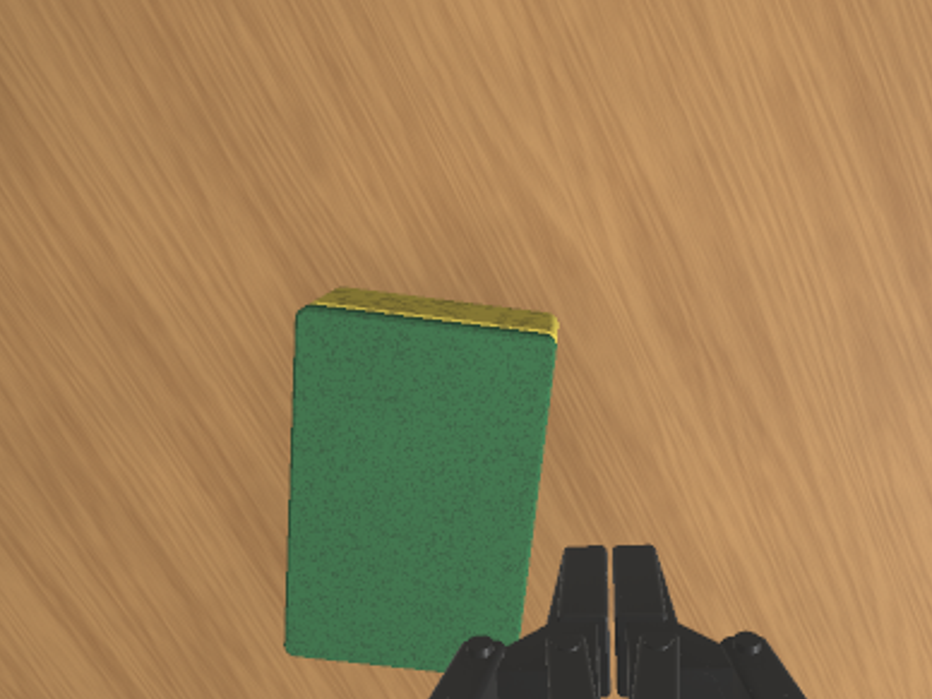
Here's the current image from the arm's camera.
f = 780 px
point (431,580) left-right relation to gripper:
Left.
the sponge near (411,474) horizontal offset from tool tip:
Left 52 mm.
forward gap from the fingertips along the gripper's pointing direction to the sponge near (411,474):
38 mm.
point (803,251) L/R of the fingertips:
Right.
fingertip aim correction toward point (387,126):
Left 62 mm, then up 99 mm.
